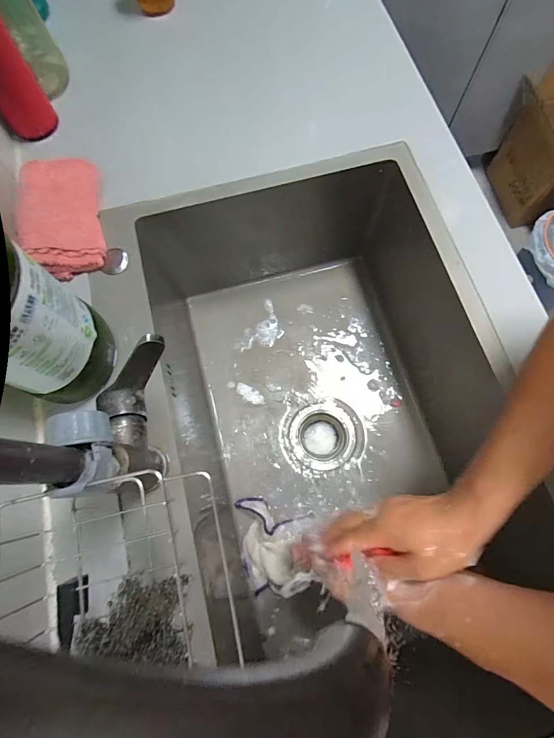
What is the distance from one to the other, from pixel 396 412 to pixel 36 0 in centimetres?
86.1

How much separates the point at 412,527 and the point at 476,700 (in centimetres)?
18.0

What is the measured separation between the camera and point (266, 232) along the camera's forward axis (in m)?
0.567

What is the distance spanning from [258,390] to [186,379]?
0.122 metres

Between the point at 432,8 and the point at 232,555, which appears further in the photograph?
the point at 432,8

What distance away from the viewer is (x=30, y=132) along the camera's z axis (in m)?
0.497

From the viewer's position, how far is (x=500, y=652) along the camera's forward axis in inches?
10.83

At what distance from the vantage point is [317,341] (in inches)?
24.98

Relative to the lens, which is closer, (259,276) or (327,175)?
(327,175)

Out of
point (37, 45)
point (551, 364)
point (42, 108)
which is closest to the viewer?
point (551, 364)

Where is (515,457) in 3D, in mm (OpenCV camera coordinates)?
(209, 77, 310)

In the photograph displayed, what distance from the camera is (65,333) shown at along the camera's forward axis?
319 mm

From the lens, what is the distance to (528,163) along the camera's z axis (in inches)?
48.33

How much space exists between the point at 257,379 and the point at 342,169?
1.118 feet

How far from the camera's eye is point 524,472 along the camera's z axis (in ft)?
1.011

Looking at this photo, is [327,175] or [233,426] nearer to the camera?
[327,175]

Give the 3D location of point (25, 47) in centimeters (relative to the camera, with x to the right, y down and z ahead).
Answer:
(-38.1, -48.8, 55.3)

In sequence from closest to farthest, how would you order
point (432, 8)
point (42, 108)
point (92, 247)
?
point (92, 247) < point (42, 108) < point (432, 8)

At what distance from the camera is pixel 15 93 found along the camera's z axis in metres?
0.460

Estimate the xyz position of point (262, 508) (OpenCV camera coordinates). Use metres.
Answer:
(-0.023, 0.213, 0.542)

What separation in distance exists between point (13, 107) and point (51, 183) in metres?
0.121

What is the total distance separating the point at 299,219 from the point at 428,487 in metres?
0.462

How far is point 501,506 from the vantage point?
310mm
